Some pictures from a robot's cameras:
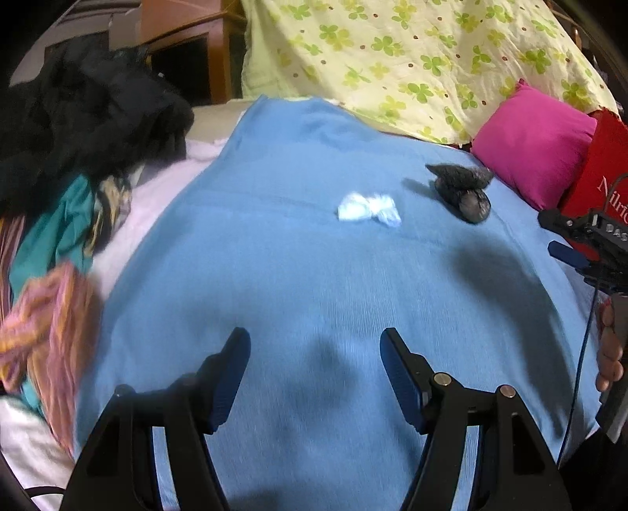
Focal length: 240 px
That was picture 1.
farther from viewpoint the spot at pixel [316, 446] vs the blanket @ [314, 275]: The blanket @ [314, 275].
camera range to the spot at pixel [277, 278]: 0.224 m.
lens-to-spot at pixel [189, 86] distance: 0.617 m.
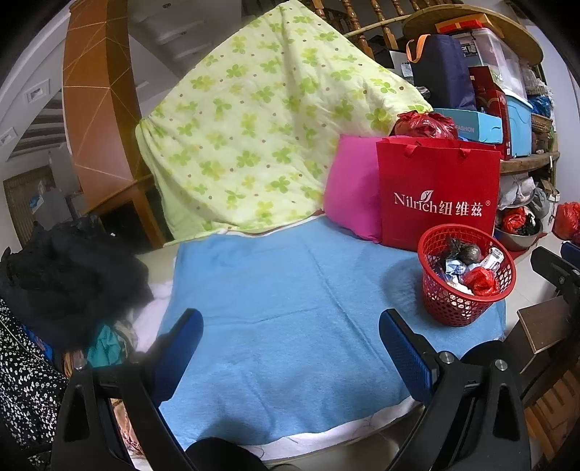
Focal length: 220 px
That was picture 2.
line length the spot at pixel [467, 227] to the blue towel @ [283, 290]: 0.527 m.
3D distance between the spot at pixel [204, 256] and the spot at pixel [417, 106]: 1.036 m.
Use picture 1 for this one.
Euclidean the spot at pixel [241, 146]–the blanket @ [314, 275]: 0.376 m.
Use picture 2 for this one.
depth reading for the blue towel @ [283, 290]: 0.625 m.
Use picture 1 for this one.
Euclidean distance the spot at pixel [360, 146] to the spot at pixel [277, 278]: 0.409 m.
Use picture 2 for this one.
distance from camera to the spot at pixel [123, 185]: 0.883 m.
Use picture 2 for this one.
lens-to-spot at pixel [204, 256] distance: 0.848 m.
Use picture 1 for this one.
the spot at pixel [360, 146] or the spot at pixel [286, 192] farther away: The spot at pixel [360, 146].
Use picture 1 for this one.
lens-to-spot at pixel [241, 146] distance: 0.446 m.
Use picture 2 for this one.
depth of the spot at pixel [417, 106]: 0.621 m.
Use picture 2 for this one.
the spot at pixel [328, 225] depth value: 0.918 m.
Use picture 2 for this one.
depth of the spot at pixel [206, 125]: 1.029 m.
